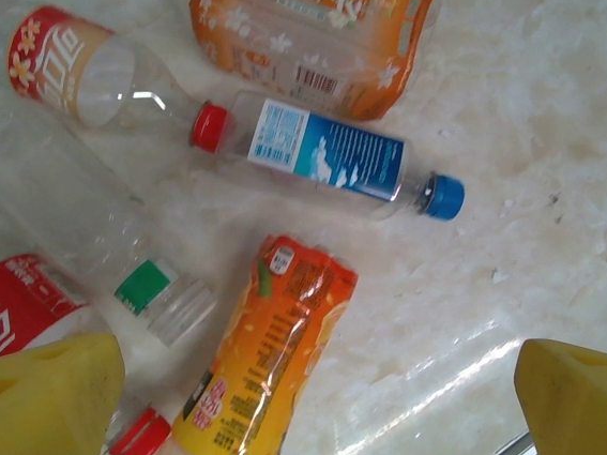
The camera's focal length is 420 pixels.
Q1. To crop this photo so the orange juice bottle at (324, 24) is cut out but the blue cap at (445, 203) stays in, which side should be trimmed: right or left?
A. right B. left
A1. B

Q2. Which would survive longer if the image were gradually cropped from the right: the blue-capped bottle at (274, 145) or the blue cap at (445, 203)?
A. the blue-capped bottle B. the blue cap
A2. A

